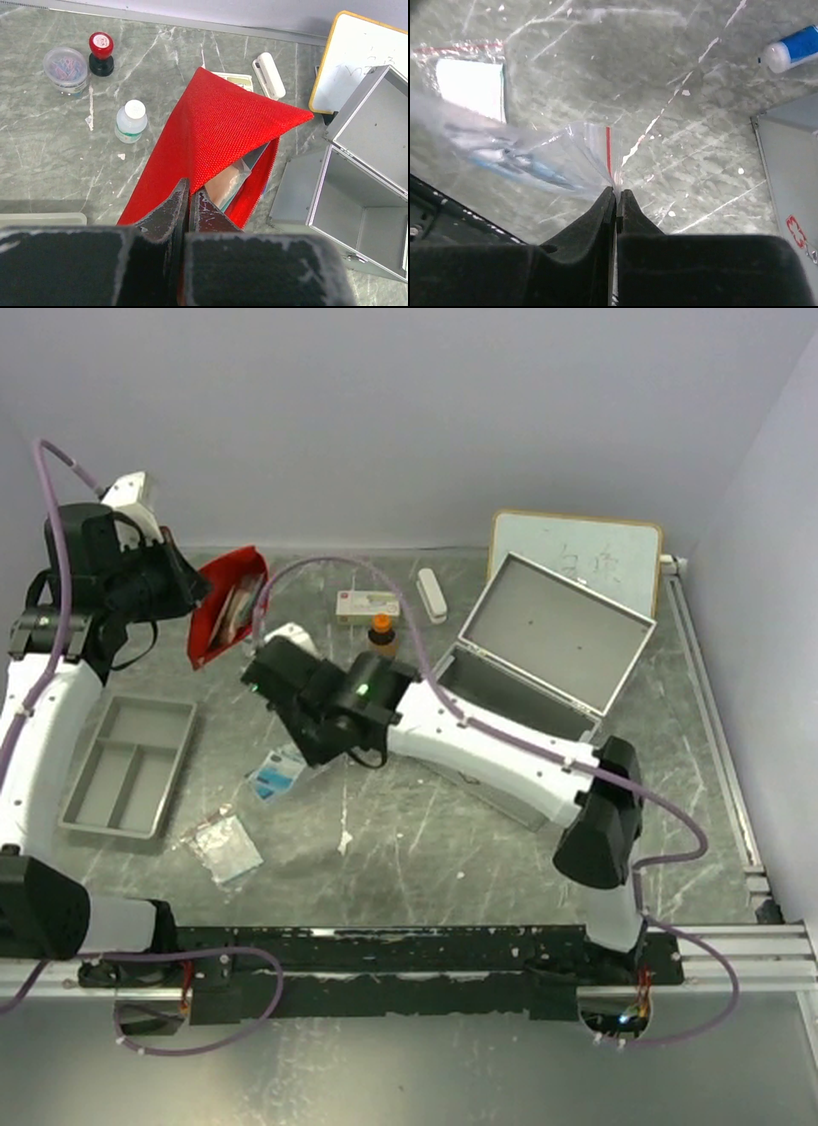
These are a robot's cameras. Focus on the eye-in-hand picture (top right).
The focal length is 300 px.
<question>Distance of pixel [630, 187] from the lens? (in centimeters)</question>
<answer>About 34.5 cm.</answer>
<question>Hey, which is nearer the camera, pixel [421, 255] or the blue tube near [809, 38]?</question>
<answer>Looks like pixel [421, 255].</answer>
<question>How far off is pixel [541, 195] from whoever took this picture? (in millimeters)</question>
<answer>Close to 351 mm.</answer>
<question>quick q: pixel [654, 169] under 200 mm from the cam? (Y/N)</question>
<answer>N</answer>
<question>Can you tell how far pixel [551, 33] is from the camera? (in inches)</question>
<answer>It's roughly 12.0 in from the lens.</answer>
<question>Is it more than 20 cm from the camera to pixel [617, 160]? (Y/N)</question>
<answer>Y</answer>
